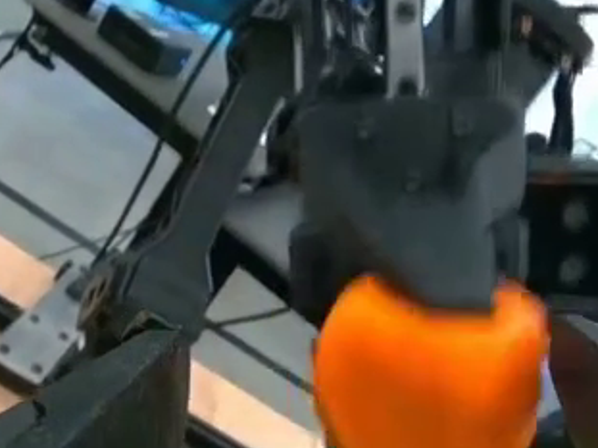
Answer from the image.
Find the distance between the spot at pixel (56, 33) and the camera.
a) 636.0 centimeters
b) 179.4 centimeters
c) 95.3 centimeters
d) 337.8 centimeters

c)

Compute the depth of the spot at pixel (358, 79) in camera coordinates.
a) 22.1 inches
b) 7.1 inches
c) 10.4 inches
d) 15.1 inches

b)

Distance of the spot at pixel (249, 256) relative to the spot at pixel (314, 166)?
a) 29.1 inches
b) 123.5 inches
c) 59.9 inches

a)

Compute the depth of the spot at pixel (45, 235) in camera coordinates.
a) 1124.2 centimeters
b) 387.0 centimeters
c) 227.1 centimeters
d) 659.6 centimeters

c)

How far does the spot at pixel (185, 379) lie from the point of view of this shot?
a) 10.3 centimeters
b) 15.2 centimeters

a)

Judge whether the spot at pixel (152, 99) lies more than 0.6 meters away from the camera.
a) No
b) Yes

b)

